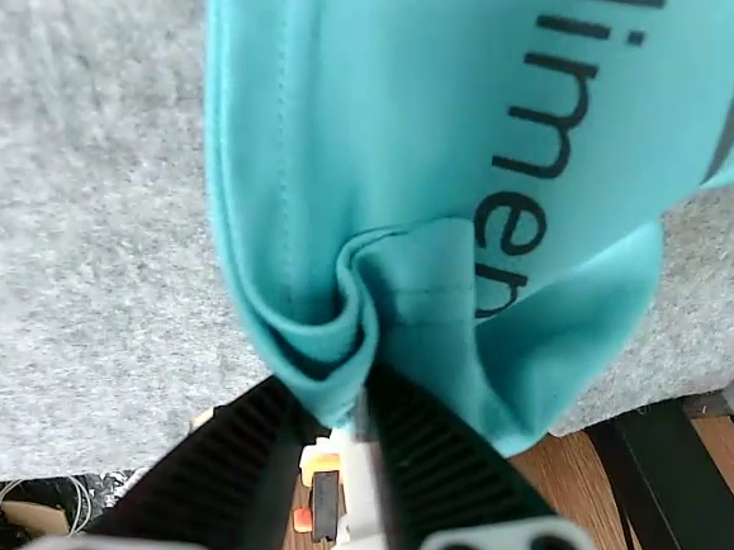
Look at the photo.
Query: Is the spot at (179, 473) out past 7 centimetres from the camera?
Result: yep
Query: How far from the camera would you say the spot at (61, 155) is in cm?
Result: 13.9
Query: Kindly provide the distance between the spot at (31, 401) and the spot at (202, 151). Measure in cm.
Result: 12.2
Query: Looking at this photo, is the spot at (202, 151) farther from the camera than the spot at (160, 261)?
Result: nope
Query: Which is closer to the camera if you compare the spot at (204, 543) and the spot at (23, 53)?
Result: spot at (204, 543)
